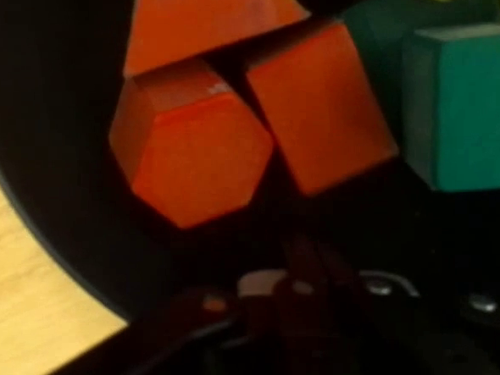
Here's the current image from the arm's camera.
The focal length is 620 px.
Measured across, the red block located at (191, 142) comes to 3.4 cm.
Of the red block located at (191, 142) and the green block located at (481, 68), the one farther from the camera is the red block.
